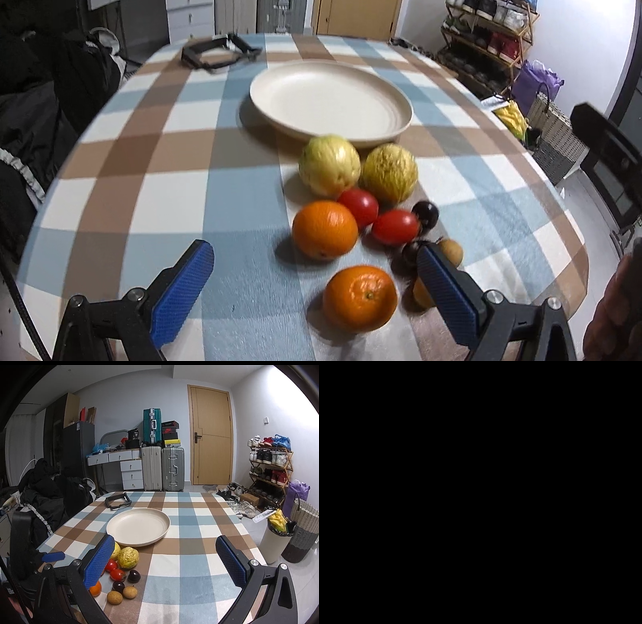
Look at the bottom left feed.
### Quick one: depth of the cream plate at (123, 524), in inches? Tell me briefly.
It's about 15.3 inches away.

### Of the spot at (111, 560) and the spot at (74, 531), which lies nearer to the camera? Tell me briefly.
It looks like the spot at (111, 560) is nearer.

### What's the camera depth reading for the spot at (119, 490), in inches? Tell me briefly.
Looks like 84.6 inches.

### Measure how far the spot at (74, 531) and the spot at (162, 402) are from each other. Give it in inches. Tell me briefly.
~96.8 inches

### At what distance from the camera does the spot at (223, 595) appear, in inches? Tell me briefly.
About 6.2 inches from the camera.

### Who is nearer to the camera, the spot at (162, 402) or the spot at (251, 571)? Tell me briefly.
The spot at (251, 571) is in front.

### How far does the camera sit from the spot at (130, 511), in inches? Tell me briefly.
17.0 inches.

